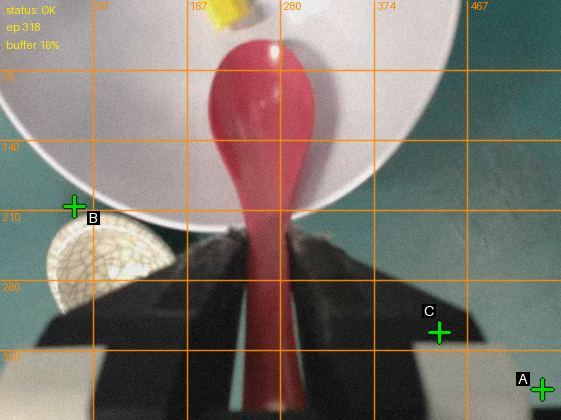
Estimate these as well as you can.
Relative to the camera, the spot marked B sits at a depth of twenty-nine centimetres.
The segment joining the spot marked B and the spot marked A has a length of twenty-six centimetres.
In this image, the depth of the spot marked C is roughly eight centimetres.
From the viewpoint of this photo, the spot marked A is thirty centimetres away.
